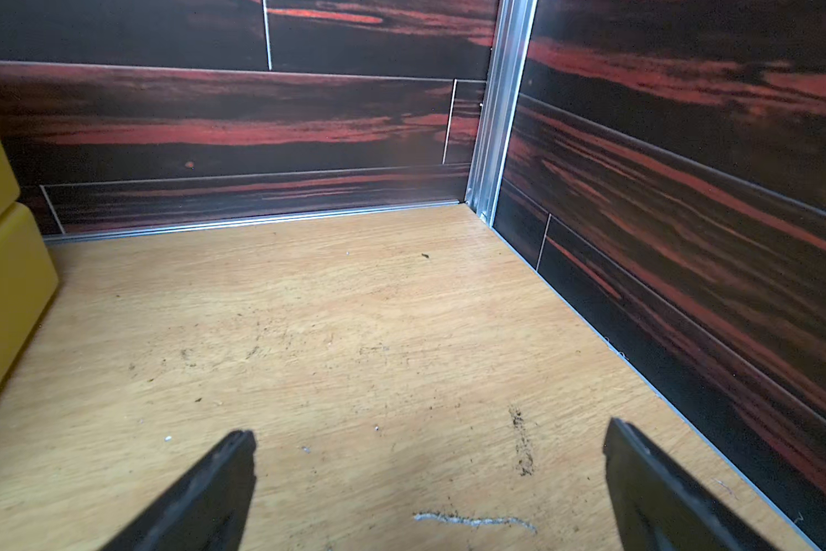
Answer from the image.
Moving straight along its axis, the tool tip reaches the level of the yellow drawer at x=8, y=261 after 15.4 cm.
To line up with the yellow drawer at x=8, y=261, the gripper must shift left.
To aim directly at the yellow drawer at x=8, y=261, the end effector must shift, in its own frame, down.
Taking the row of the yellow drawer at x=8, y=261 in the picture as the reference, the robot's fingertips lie below it.
